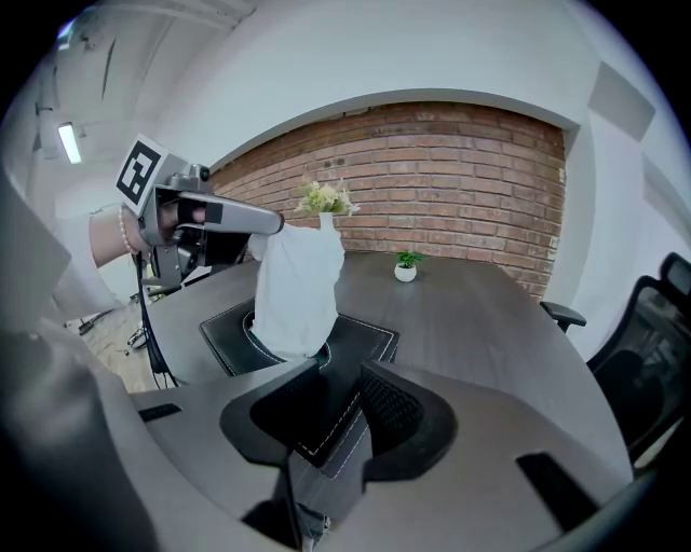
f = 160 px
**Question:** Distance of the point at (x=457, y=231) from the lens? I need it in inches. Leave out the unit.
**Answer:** 23.7

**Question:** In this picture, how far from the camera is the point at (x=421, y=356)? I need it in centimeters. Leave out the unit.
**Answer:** 22.5

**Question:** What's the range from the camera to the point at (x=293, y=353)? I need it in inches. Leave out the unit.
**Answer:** 5.5

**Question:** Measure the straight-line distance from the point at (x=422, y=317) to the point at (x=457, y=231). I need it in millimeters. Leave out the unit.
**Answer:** 524

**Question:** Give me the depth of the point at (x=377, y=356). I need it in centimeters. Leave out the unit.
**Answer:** 13.1

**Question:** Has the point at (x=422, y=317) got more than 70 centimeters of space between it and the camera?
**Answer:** no

